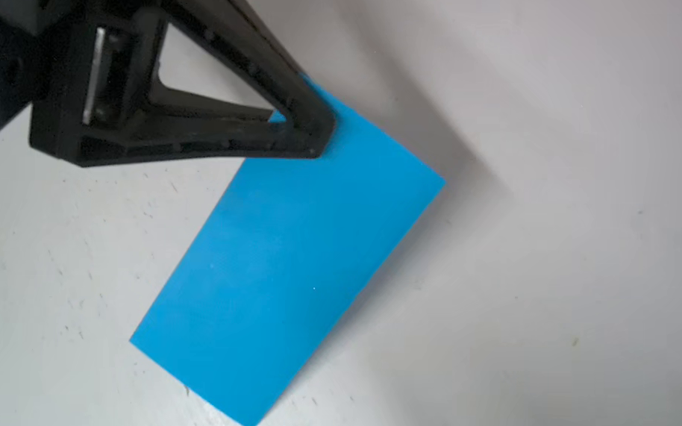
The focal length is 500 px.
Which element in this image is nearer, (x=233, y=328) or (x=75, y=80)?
(x=75, y=80)

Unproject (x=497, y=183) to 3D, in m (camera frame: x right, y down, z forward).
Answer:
(0.058, -0.010, 0.200)

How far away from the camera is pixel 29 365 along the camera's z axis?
233 mm

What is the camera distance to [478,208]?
0.650 ft

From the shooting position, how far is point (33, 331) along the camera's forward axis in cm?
24.0

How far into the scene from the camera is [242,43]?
0.129 metres

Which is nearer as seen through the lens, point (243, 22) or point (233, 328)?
point (243, 22)

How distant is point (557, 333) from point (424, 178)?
67mm

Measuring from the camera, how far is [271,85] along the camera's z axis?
0.140 metres

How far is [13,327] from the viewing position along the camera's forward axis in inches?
9.61

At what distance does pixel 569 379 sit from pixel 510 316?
26 millimetres

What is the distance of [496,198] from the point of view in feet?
0.649

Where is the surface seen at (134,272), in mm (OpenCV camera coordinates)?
(-101, 27, 234)

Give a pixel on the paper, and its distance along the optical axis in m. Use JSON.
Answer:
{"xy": [283, 269], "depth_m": 0.179}

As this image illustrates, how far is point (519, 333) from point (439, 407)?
37 mm

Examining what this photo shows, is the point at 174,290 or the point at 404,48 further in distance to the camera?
the point at 404,48

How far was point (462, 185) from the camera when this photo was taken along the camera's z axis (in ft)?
0.667

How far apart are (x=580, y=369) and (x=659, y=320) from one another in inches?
1.11
